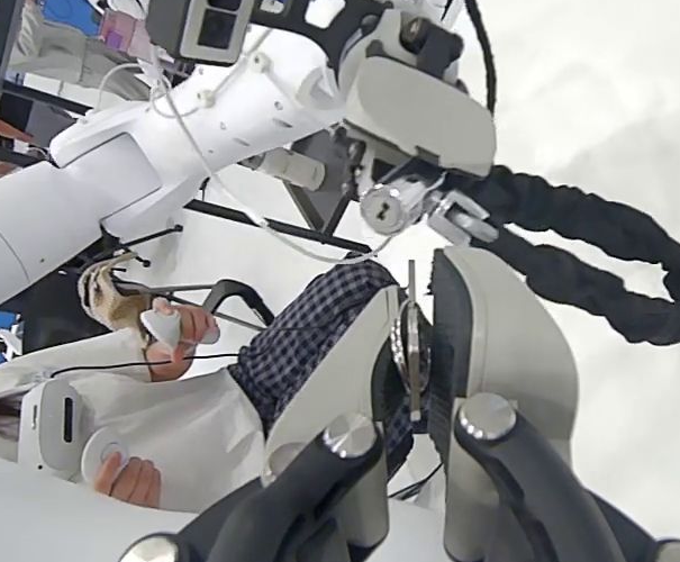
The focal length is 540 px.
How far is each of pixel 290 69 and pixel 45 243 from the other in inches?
9.90

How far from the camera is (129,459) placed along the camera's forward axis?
795mm

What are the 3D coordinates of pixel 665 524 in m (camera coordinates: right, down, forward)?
(0.242, 0.186, 0.361)

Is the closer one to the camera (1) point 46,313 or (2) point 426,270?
(2) point 426,270

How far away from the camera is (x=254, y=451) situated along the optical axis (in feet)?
2.986

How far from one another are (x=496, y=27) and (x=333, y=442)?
0.634 m

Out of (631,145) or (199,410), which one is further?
(199,410)

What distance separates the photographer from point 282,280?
7.385ft

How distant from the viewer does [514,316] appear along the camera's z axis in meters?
0.098

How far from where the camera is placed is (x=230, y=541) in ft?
0.235

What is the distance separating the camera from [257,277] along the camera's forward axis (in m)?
2.455

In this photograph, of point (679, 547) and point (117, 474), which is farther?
point (117, 474)

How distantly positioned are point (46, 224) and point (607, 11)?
0.533 m

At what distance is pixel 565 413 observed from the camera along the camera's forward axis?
0.291ft

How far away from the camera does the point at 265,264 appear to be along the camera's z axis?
2417mm

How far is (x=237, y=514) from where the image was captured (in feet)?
0.250

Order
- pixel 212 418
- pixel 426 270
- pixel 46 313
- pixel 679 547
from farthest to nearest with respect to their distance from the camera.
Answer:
pixel 46 313
pixel 212 418
pixel 426 270
pixel 679 547

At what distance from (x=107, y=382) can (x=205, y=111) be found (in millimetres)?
625

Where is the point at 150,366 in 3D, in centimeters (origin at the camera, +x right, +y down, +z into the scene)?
(-33.6, 15.3, 101.7)

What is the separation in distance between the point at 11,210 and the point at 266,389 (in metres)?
0.601

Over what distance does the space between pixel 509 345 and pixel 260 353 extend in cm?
96.6

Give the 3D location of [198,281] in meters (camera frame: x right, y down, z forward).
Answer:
(-0.781, 0.003, 3.140)

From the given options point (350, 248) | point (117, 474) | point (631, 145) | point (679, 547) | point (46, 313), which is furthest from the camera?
point (46, 313)
